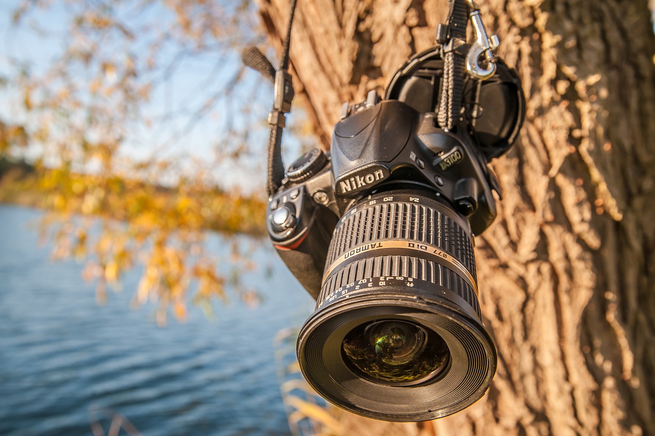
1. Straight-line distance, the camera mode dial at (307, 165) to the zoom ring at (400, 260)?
about 0.101m
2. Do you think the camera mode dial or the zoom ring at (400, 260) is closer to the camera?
the zoom ring
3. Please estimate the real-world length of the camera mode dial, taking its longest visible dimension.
about 0.023m
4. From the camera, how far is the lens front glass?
about 0.341m
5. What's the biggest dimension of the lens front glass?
about 0.049m
